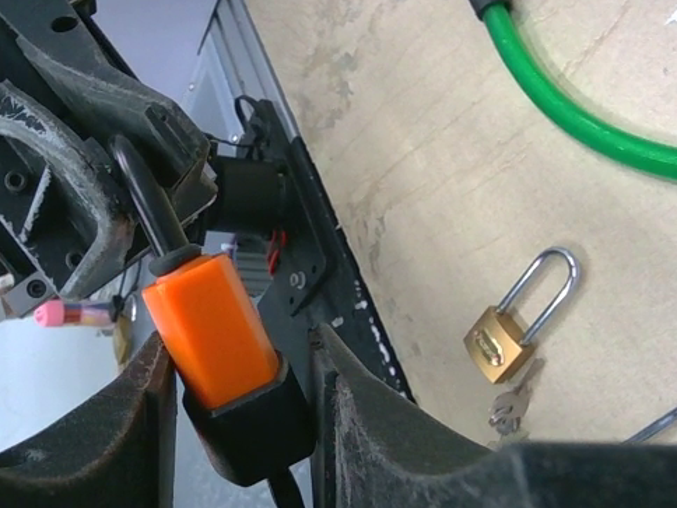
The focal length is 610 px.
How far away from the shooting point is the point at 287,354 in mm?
491

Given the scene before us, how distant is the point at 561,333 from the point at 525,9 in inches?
6.40

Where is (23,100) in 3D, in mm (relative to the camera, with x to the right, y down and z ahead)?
(-76, -37, 138)

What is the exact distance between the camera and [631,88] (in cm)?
27.5

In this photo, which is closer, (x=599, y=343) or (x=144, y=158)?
(x=144, y=158)

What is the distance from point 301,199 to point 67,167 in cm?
36.2

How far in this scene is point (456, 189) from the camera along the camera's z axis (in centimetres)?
35.5

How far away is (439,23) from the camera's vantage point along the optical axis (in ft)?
1.24

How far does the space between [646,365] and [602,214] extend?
0.217 ft

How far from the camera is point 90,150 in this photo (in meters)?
0.12

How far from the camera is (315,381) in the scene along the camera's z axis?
0.421 feet

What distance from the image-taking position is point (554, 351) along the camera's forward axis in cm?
29.6

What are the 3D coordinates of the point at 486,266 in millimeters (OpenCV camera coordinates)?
(76, 7, 334)

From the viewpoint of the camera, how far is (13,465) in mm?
59

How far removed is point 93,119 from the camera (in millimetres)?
141

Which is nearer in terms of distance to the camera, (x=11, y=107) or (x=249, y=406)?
(x=249, y=406)

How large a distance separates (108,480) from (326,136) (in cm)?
42.5

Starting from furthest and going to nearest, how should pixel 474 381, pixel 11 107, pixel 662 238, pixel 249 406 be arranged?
pixel 474 381 > pixel 662 238 > pixel 11 107 > pixel 249 406

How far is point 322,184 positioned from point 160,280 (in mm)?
371

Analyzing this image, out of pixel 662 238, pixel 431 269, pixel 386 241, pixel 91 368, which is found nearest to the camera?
pixel 662 238

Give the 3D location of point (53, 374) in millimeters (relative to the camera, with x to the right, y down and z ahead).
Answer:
(-1359, 575, 2728)

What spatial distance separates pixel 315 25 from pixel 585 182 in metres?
0.29

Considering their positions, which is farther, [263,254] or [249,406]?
[263,254]
